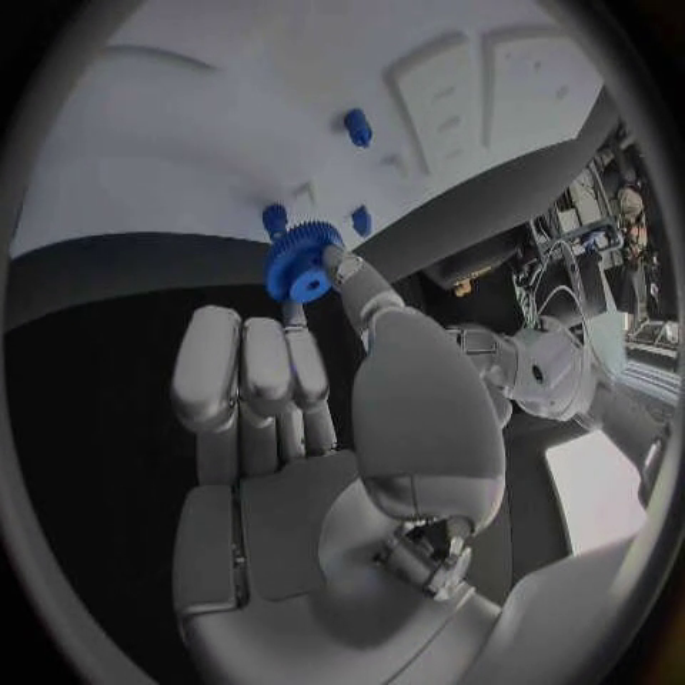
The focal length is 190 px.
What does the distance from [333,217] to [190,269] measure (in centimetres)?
16.4

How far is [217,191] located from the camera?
0.102 meters

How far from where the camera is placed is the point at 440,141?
0.109 metres

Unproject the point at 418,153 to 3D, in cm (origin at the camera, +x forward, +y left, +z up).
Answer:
(12.4, -6.8, 12.8)

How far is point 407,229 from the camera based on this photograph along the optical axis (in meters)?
0.285

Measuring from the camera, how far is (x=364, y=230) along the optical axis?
0.185 meters

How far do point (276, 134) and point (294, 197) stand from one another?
57 millimetres

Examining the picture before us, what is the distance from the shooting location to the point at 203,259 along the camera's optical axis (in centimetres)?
16.8

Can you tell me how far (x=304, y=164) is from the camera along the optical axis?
0.371 feet

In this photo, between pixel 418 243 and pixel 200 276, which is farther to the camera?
pixel 418 243

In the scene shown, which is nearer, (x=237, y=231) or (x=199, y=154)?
(x=199, y=154)

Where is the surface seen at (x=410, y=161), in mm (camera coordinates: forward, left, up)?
(134, -64, 126)

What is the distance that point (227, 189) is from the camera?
10.4 cm

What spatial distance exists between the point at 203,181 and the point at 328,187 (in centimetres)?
9.8

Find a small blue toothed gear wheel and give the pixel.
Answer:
[301, 263]

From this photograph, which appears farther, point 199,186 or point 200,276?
point 200,276

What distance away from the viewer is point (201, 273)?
189 mm
